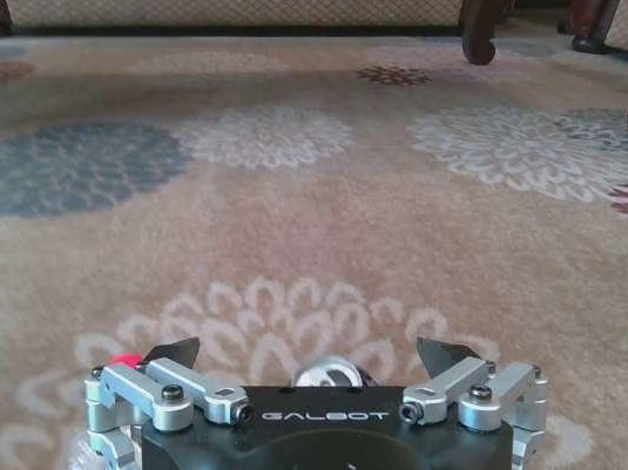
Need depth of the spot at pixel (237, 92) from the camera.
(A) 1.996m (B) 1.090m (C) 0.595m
B
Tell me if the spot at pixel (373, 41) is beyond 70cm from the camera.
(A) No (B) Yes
B
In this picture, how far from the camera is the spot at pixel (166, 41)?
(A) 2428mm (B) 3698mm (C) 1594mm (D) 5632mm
C
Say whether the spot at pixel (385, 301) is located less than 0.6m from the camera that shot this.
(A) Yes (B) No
A
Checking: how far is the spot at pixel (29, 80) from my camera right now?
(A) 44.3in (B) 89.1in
A
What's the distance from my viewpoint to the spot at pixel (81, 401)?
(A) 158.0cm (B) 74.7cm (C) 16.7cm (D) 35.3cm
D
